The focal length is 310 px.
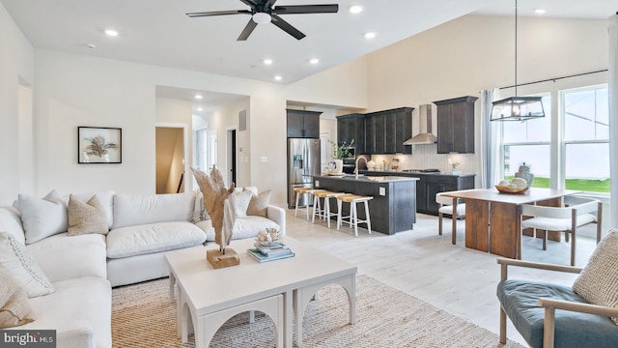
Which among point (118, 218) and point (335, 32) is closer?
point (118, 218)

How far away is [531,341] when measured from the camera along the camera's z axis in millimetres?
1455

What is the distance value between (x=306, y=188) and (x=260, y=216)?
245cm

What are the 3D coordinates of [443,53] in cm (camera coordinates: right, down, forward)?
(297, -265, 676)

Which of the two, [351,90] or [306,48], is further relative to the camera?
[351,90]

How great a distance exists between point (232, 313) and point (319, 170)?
6.25m

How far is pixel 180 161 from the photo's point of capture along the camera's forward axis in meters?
8.46

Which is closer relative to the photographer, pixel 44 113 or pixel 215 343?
pixel 215 343

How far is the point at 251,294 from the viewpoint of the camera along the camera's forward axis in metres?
1.71

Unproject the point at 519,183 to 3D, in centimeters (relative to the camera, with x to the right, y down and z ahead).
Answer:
(289, 13, 422)

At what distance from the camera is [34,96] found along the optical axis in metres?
4.72

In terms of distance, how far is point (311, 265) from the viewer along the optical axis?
7.02 feet

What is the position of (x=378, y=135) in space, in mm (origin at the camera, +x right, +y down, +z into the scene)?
(1823, -1007, 8102)

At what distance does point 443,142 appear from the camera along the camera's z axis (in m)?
6.52

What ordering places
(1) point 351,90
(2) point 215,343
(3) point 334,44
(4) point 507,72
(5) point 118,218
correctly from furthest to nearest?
(1) point 351,90, (4) point 507,72, (3) point 334,44, (5) point 118,218, (2) point 215,343

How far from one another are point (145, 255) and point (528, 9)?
6385 millimetres

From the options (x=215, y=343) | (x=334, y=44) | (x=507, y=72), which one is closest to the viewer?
(x=215, y=343)

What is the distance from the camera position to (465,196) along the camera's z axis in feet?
13.1

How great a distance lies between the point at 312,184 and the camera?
7707 mm

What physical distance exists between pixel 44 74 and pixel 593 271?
6842 millimetres

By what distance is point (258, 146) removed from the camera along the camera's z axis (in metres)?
7.01

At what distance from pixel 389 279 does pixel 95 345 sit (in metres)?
2.44

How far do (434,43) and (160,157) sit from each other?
7746 millimetres
